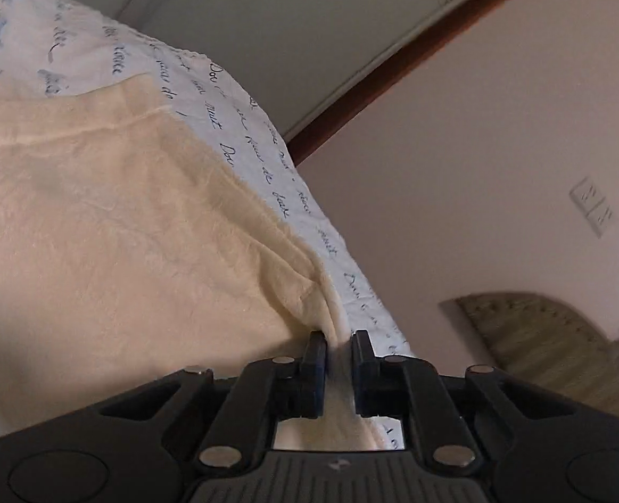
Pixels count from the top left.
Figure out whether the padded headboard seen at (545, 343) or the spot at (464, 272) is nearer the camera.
padded headboard seen at (545, 343)

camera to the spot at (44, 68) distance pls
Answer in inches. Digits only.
8.6

